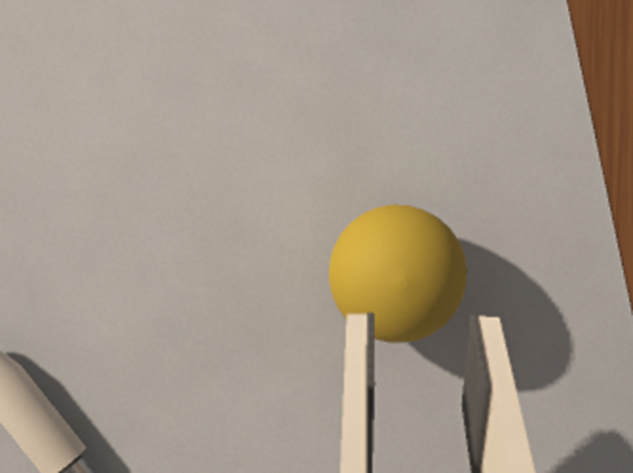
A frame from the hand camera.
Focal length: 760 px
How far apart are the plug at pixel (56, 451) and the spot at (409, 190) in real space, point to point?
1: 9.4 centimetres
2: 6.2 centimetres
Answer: 1
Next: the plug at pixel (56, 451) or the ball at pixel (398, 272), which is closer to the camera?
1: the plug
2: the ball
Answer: 2
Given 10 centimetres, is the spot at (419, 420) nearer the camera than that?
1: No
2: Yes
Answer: 1
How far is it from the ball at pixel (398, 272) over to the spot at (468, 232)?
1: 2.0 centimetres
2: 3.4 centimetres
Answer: 2
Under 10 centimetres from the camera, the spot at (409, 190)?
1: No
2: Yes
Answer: 1
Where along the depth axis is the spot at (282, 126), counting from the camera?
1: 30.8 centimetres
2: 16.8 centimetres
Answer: 2
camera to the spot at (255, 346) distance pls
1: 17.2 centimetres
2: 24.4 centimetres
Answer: 1
